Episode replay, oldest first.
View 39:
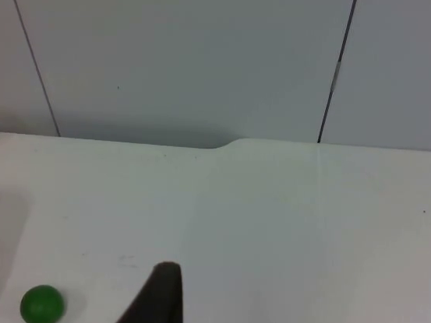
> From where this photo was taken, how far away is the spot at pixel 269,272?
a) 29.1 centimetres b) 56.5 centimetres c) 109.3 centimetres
b)
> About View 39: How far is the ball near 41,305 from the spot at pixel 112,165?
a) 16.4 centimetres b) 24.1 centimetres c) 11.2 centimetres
b)
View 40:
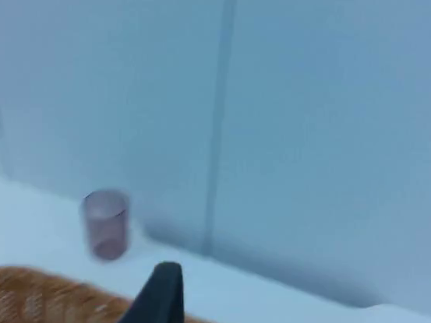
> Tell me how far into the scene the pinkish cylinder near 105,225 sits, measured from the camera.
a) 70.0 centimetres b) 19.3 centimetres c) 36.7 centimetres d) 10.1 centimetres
a)
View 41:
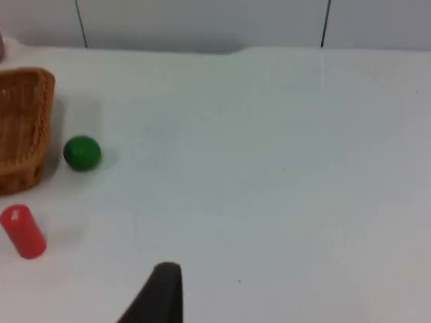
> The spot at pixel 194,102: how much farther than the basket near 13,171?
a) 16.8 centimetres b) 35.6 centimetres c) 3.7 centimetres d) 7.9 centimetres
a)
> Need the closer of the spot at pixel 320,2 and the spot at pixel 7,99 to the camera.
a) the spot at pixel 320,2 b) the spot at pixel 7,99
b)
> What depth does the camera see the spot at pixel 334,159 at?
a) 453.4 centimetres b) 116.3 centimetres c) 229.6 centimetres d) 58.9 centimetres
d)
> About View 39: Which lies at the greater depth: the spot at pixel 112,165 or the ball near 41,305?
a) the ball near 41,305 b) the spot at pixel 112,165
b)
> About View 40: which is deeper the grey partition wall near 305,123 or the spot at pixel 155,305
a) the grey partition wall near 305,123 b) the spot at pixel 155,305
a)
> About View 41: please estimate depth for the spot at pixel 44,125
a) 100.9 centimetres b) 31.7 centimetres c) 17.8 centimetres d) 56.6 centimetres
d)
